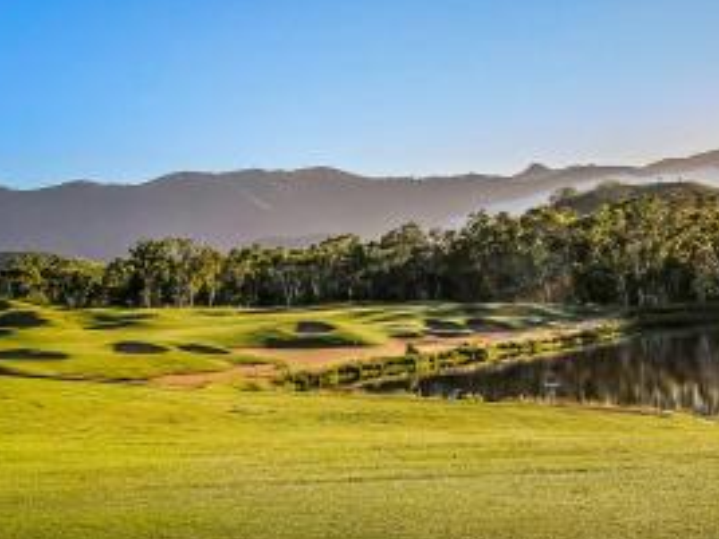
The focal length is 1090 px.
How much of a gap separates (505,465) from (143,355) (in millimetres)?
53730

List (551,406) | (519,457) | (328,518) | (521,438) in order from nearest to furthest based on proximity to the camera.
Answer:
(328,518), (519,457), (521,438), (551,406)

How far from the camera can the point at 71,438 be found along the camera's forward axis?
1159 inches

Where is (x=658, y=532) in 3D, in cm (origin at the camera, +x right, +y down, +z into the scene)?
(429, 385, 1673)

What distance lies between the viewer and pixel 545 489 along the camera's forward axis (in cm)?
2060

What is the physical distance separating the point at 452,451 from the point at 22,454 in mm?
10298

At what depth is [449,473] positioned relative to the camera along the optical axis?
74.9ft

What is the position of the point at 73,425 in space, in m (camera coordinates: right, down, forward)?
(-8.88, 4.88, 33.05)

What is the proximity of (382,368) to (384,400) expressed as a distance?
102ft

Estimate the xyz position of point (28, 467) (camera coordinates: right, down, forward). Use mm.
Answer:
(-7059, 4264, 22510)

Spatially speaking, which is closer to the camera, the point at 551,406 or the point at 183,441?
the point at 183,441

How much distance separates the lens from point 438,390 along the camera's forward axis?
67.7 m

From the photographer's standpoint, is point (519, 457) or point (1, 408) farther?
point (1, 408)

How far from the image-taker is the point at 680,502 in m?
19.1

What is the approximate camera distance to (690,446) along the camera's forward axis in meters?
29.7

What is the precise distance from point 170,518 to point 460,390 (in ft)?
171

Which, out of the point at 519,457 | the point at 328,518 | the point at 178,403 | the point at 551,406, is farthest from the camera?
the point at 551,406

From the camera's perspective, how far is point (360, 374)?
243 ft

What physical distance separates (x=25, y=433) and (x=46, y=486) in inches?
449

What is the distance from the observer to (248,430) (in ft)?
111

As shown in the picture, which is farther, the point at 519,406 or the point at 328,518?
the point at 519,406

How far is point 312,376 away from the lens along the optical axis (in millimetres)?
70516

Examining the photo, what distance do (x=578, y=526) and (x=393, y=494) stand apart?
148 inches
